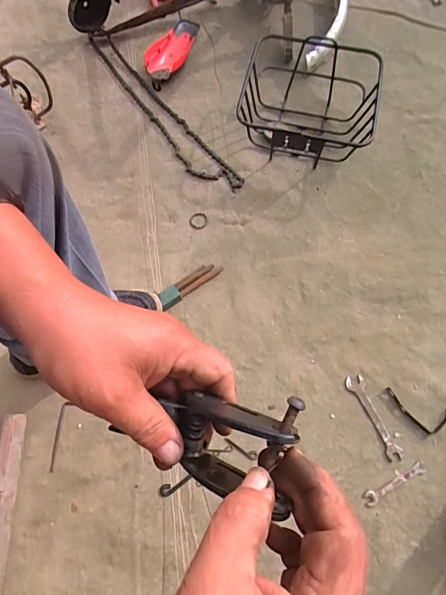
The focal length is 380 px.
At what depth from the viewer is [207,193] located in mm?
785

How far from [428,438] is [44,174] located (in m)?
0.685

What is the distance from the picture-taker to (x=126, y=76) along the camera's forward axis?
33.95 inches

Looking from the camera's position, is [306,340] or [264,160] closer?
[306,340]

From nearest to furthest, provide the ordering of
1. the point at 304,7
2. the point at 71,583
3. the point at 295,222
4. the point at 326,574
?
the point at 326,574
the point at 71,583
the point at 295,222
the point at 304,7

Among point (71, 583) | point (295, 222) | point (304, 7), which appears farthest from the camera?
point (304, 7)

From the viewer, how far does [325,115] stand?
0.818 m

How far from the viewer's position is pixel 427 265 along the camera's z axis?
725 mm

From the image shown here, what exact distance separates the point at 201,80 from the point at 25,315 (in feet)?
2.662

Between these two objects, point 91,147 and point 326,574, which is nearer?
point 326,574

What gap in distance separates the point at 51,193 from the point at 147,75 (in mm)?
607

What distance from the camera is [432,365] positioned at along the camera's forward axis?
0.672 metres

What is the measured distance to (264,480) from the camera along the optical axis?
19.3cm

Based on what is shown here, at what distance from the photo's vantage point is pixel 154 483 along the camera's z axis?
623 mm

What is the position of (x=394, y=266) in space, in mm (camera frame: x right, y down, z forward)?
(328, -60, 723)

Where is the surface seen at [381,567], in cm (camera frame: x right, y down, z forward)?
(24.3, 41.3, 57.8)

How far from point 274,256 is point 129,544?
54.7 cm

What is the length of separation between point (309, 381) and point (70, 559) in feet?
1.566

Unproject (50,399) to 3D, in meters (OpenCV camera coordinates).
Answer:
(-0.303, 0.180, 0.664)

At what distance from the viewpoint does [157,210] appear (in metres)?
0.777

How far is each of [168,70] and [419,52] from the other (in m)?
0.567

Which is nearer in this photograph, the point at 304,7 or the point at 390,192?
the point at 390,192

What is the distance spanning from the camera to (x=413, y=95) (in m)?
0.823
